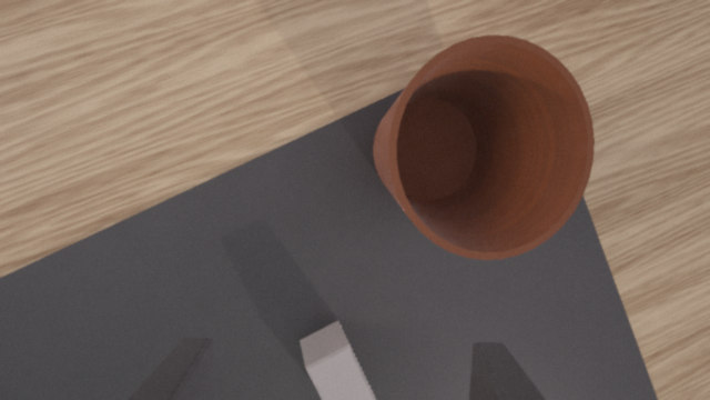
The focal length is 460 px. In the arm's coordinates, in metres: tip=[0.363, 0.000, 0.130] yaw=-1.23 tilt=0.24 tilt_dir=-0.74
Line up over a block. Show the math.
Block: pixel (334, 366)
Where the gripper would land: (295, 246)
Gap right in the image: about 0.015 m
Gap up in the image: about -0.051 m
Image right, in the arm's axes = (cos(yaw), sin(yaw)) = (cos(-1.23), sin(-1.23)) = (0.334, -0.942)
Image up, in the arm's axes = (-sin(yaw), cos(yaw)) = (0.942, 0.334)
Move = gap right * image right + gap up * image up = 0.015 * (0.334, -0.942) + (-0.051) * (0.942, 0.334) = (-0.043, -0.031) m
New position = tip + move = (0.363, 0.000) + (-0.043, -0.031) = (0.320, -0.031) m
Length of the move = sqrt((-0.043)^2 + (-0.031)^2) = 0.053 m
Lined up already (within 0.02 m)? 0.053 >= 0.02, so no
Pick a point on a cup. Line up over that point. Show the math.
Cup: pixel (488, 147)
Where the gripper would land: (295, 246)
Gap right in the image: about 0.099 m
Gap up in the image: about 0.052 m
Image right, in the arm's axes = (cos(yaw), sin(yaw)) = (cos(-1.23), sin(-1.23)) = (0.334, -0.942)
Image up, in the arm's axes = (-sin(yaw), cos(yaw)) = (0.942, 0.334)
Move = gap right * image right + gap up * image up = 0.099 * (0.334, -0.942) + 0.052 * (0.942, 0.334) = (0.082, -0.076) m
New position = tip + move = (0.363, 0.000) + (0.082, -0.076) = (0.445, -0.076) m
Length of the move = sqrt(0.082^2 + (-0.076)^2) = 0.112 m
Lined up already (within 0.02 m)? 0.112 >= 0.02, so no
